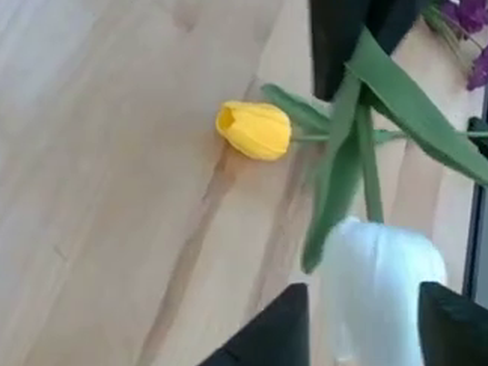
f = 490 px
More than 10 mm wide: is that true of the yellow tulip?
[A] No [B] Yes
Answer: B
What is the longest measurement of the yellow tulip?
[A] 90 mm [B] 363 mm [C] 45 mm [D] 181 mm
Answer: C
